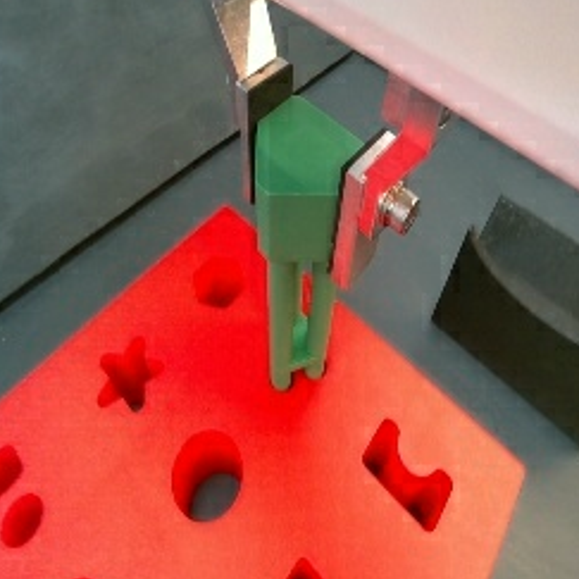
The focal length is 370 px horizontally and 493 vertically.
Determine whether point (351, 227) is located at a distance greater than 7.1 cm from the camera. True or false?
true
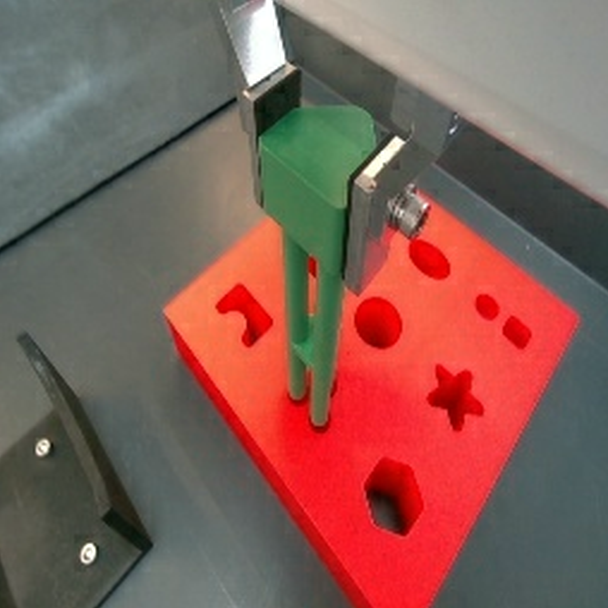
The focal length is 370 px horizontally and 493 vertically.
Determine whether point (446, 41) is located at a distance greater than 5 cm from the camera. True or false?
true
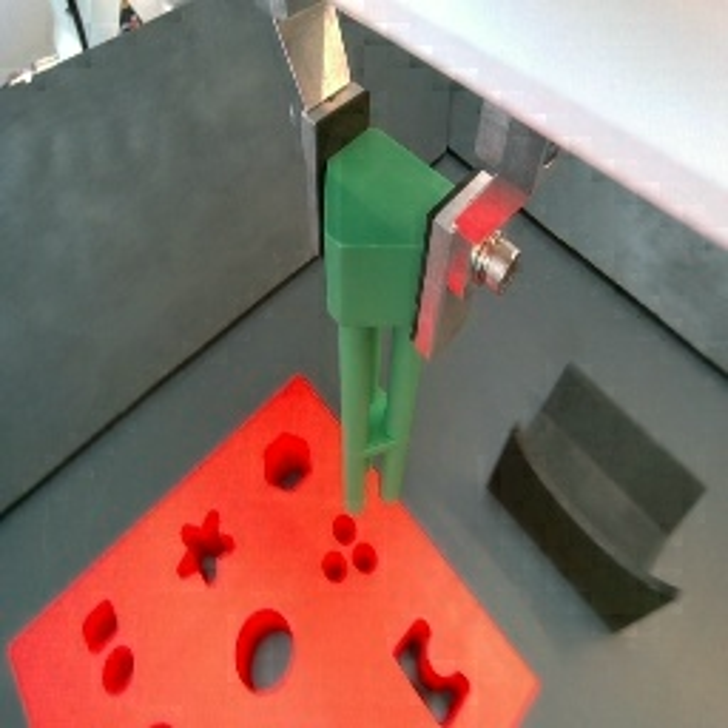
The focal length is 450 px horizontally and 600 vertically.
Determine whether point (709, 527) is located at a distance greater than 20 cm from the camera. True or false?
true
